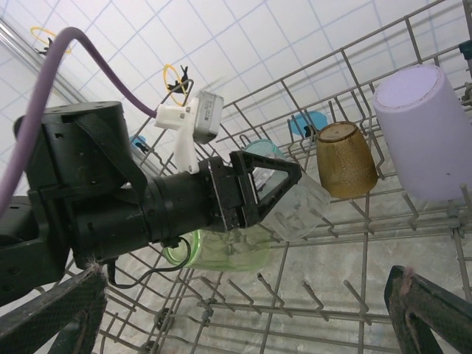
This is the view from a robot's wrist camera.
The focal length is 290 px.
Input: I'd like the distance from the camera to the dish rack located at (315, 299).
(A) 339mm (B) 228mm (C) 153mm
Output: A
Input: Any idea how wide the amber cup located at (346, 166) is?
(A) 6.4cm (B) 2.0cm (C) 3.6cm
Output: A
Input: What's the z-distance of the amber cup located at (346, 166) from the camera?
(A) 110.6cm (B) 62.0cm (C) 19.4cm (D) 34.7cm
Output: D
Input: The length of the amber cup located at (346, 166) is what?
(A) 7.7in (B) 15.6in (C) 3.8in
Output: C
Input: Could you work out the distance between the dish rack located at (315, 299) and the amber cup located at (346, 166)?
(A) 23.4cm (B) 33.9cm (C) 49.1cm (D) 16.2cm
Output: D
